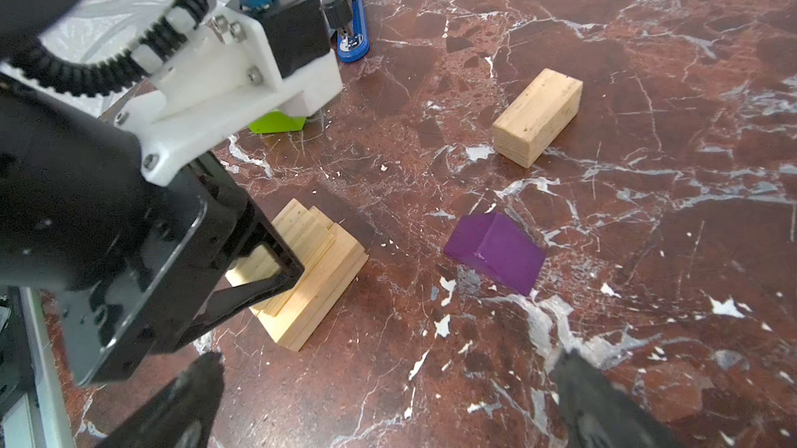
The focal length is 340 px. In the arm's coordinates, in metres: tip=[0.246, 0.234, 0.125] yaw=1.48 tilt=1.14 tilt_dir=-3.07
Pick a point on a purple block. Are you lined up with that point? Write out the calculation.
Purple block: at (488, 243)
Where the gripper would land if lowered vertically: (451, 405)
Error right in the image ≈ 0.036 m
Error up in the image ≈ 0.071 m
Image right, in the arm's axes = (cos(yaw), sin(yaw)) = (cos(1.48), sin(1.48)) = (0.091, 0.996)
Image up, in the arm's axes = (-sin(yaw), cos(yaw)) = (-0.996, 0.091)
Move = error right × image right + error up × image up = 0.036 × (0.091, 0.996) + 0.071 × (-0.996, 0.091) = (-0.067, 0.042) m
Target = tip + move = (0.246, 0.234) + (-0.067, 0.042) = (0.179, 0.276) m
Length of the move = √((-0.067)² + 0.042²) = 0.079 m
Lined up (within 0.02 m)? 0.079 ≥ 0.02, so no
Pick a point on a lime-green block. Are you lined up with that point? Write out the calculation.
Lime-green block: at (277, 126)
Where the gripper would land if lowered vertically: (451, 405)
Error right in the image ≈ -0.146 m
Error up in the image ≈ 0.230 m
Image right, in the arm's axes = (cos(yaw), sin(yaw)) = (cos(1.48), sin(1.48)) = (0.091, 0.996)
Image up, in the arm's axes = (-sin(yaw), cos(yaw)) = (-0.996, 0.091)
Move = error right × image right + error up × image up = -0.146 × (0.091, 0.996) + 0.230 × (-0.996, 0.091) = (-0.242, -0.124) m
Target = tip + move = (0.246, 0.234) + (-0.242, -0.124) = (0.004, 0.110) m
Length of the move = √((-0.242)² + (-0.124)²) = 0.272 m
Lined up (within 0.02 m)? 0.272 ≥ 0.02, so no
